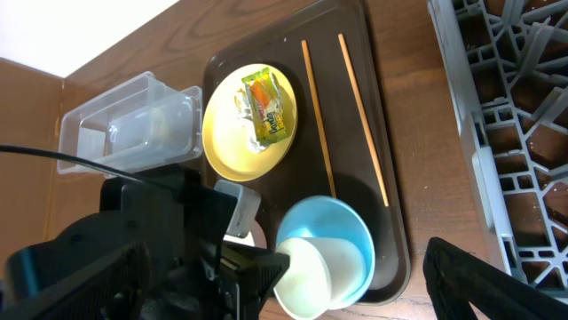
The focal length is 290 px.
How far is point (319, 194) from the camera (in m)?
0.383
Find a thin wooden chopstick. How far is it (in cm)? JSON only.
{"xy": [342, 38], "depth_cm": 39.4}
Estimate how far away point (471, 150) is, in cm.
24.8
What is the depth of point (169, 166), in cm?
50.7
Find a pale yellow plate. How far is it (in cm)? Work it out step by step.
Position in the image: (241, 164)
Edge pixels: (249, 65), (249, 180)
Size in pixels = 180 - 65 = 115 px
True size ~ 18.1 cm
Distance from the camera = focal length * true size / size in pixels = 290 * 18.1 / 115 = 45.6 cm
